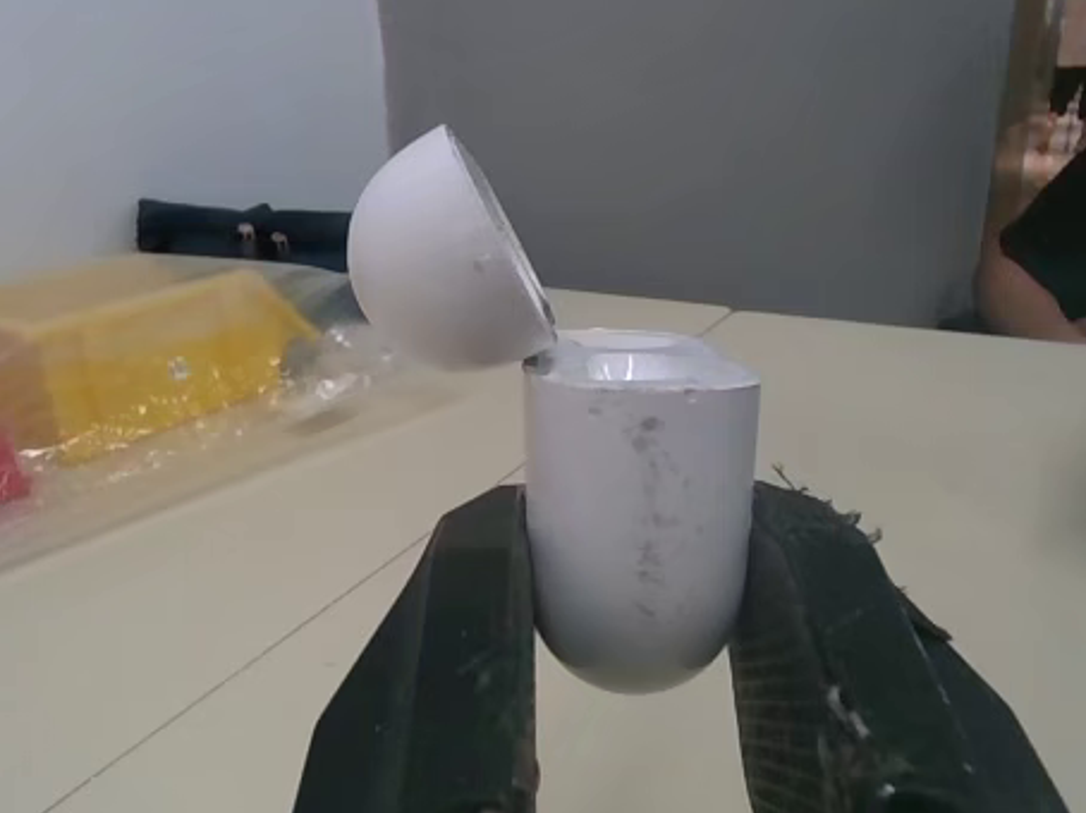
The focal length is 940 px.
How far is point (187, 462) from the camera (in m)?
0.449
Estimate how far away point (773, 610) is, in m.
0.075
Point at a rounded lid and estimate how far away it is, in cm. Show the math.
Position in the image: (446, 283)
Opposite edges: (385, 165), (485, 366)
Size in pixels = √((485 − 385)² + (366 − 165)²) = 225 px
Actual size ≈ 1.9 cm
Depth = focal length × actual size ÷ size in pixels = 940 × 1.9 ÷ 225 = 7.9 cm
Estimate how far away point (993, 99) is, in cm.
85.3
